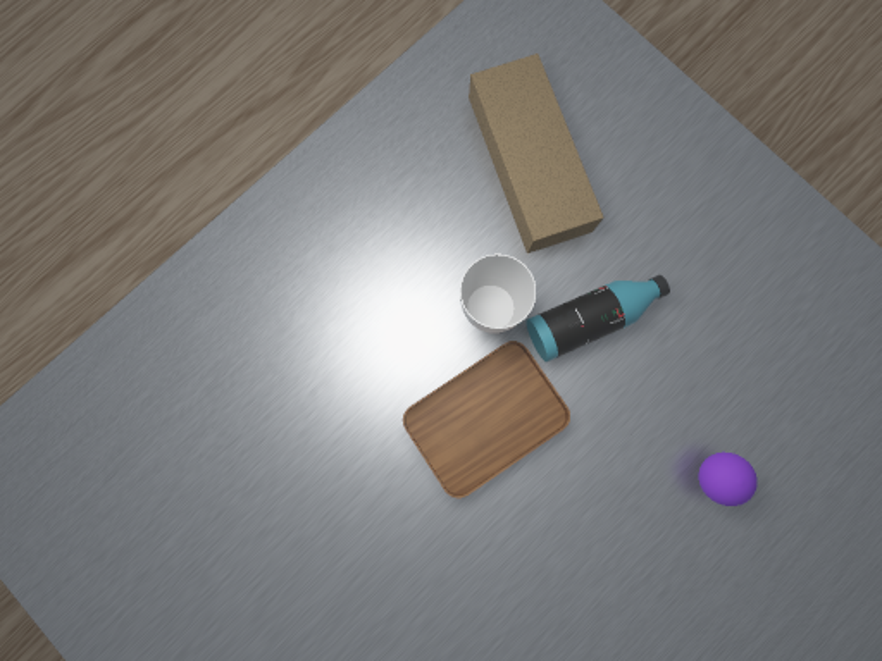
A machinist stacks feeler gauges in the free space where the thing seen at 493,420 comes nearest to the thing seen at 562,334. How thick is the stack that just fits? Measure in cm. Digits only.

0.9

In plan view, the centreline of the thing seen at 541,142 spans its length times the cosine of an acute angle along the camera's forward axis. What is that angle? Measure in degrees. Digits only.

18

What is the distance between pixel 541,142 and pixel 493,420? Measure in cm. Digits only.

38.2

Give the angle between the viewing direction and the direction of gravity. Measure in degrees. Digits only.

9

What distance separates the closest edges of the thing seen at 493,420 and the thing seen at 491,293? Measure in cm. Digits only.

1.7

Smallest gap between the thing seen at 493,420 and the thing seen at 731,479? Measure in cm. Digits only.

17.5

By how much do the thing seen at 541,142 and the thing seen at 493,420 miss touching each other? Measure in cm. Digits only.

12.9

